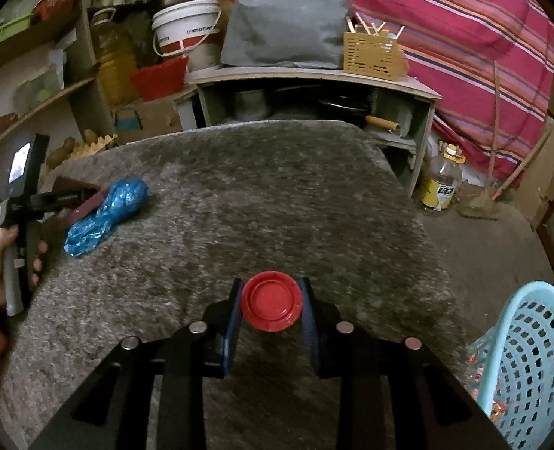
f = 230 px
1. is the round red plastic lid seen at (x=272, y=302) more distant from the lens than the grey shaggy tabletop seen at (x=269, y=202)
no
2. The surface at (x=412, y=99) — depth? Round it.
21 in
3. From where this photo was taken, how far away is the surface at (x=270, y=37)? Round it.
22 in
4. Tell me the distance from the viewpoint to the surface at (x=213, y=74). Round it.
25 in
